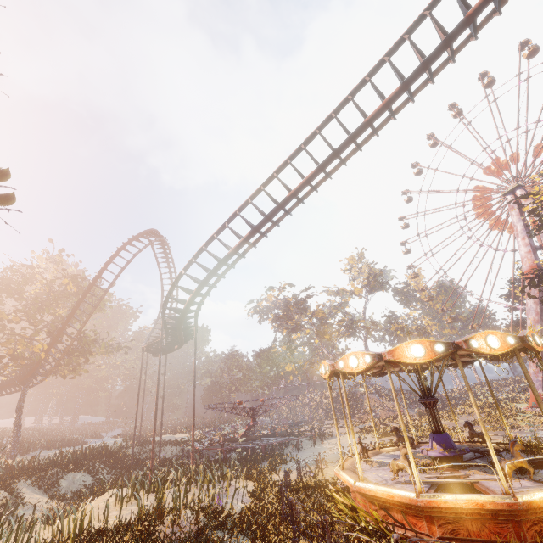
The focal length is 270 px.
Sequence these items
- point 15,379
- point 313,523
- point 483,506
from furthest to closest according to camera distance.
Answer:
point 15,379 > point 313,523 > point 483,506

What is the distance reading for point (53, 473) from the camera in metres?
17.3

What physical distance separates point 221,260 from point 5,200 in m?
12.4

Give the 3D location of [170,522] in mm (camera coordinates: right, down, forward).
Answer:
(-3194, 7965, 8625)

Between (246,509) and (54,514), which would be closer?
(246,509)

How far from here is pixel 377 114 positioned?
446 inches

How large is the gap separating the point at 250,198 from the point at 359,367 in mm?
9483

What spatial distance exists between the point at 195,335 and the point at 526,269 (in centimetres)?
4126

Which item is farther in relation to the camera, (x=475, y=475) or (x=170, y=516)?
(x=170, y=516)

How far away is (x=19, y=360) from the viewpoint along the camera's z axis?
2864 cm

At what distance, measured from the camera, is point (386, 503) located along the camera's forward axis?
776 centimetres

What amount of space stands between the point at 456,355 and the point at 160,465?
24141 millimetres

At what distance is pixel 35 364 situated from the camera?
2648cm

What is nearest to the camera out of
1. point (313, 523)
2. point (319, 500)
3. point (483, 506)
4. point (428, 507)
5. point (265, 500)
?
point (483, 506)

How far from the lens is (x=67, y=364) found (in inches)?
1139

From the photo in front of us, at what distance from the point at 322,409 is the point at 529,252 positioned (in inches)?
1559

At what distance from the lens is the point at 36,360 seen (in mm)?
25703

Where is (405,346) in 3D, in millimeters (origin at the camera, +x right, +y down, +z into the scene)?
(4048, 2260, 8172)

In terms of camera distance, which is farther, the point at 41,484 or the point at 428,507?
the point at 41,484

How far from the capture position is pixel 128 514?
10.4m

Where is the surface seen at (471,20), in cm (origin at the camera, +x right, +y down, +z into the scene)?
(709, -890, 963)

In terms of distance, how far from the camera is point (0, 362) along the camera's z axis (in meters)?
23.6

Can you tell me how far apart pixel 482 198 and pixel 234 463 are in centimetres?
4952
